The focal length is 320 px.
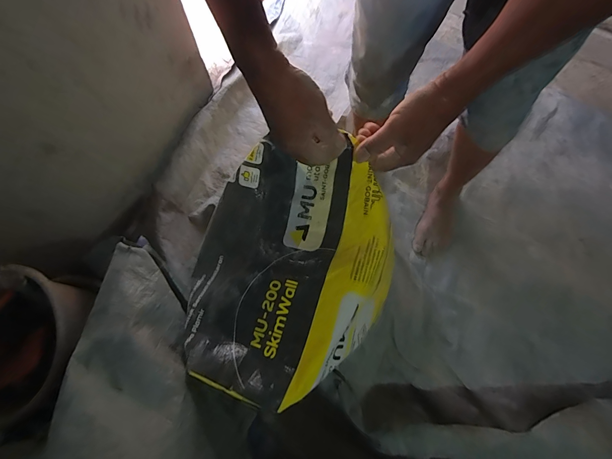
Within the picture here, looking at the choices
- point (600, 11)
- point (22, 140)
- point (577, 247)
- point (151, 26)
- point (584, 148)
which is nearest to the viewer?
point (600, 11)

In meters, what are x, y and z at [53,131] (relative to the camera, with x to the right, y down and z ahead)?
(-0.439, -0.170, 0.554)

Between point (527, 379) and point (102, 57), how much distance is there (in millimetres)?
1163

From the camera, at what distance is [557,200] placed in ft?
3.101

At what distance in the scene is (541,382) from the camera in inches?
30.87

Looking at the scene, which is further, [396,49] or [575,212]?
[575,212]

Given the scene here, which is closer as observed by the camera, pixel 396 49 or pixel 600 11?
pixel 600 11

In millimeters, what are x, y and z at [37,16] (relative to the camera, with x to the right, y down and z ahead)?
(-397, -315, 472)

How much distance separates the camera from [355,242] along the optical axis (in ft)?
1.338

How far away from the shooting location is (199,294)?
1.454ft

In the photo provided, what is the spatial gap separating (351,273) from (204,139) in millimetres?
665

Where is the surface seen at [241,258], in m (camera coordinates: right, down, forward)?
(-0.091, 0.042, 0.450)

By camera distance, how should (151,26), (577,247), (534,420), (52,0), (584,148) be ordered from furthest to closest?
(584,148) → (577,247) → (534,420) → (151,26) → (52,0)

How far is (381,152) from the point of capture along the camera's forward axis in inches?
15.08

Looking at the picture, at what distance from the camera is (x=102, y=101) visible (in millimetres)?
614

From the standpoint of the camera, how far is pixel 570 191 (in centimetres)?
96.2

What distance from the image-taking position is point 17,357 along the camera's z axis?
1.671 ft

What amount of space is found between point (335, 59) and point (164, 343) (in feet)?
3.098

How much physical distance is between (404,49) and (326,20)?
657 millimetres

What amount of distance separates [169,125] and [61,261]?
0.409m

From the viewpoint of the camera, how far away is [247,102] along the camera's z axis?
966 millimetres

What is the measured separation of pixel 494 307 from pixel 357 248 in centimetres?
65.7

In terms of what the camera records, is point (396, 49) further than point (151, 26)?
No
